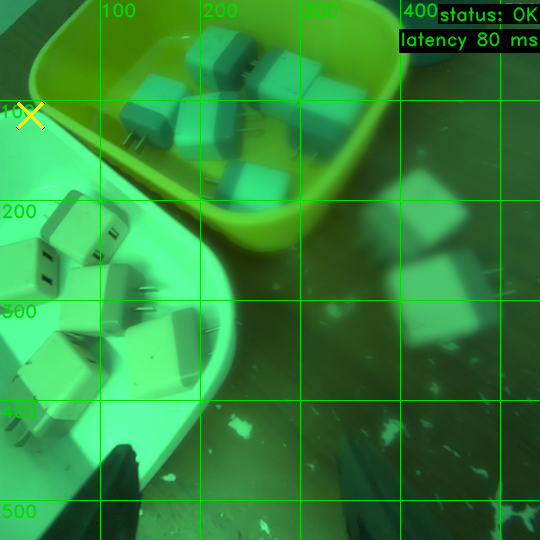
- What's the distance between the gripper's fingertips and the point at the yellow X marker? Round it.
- Distance is 10 inches.
